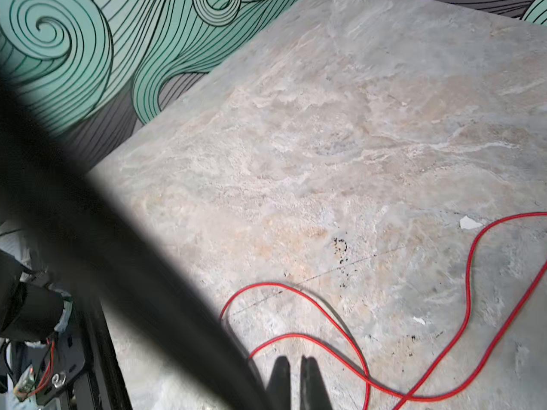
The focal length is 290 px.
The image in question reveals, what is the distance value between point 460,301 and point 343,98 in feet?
1.037

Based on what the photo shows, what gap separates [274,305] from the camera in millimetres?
330

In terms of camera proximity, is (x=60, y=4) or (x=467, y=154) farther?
(x=60, y=4)

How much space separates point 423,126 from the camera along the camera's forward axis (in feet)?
1.234

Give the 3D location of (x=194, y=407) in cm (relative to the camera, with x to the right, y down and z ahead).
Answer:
(-8.1, 19.9, 31.0)

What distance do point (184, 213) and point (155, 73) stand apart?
0.342 metres

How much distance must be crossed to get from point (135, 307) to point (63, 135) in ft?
2.157

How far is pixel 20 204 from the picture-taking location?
75mm

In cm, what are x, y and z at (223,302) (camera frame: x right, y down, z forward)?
(-5.9, 11.1, 35.7)

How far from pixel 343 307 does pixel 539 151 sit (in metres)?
0.275

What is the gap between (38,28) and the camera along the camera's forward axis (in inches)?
19.76

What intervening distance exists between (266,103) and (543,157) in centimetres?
39.5

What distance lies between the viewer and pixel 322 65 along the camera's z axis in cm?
51.3

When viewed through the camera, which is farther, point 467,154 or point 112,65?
point 112,65

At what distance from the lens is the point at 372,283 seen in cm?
30.4

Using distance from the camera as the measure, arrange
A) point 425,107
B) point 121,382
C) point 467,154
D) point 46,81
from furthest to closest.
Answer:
point 46,81 → point 425,107 → point 121,382 → point 467,154

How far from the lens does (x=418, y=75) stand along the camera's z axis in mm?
424

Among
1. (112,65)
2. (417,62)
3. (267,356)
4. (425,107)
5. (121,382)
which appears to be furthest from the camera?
(112,65)

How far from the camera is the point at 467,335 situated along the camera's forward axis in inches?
9.89

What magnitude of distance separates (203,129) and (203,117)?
1.22 inches

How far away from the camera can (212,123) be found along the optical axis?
0.542m

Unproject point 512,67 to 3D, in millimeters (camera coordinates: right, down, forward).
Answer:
(325, -175, 371)

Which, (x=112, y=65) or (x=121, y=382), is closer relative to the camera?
(x=121, y=382)
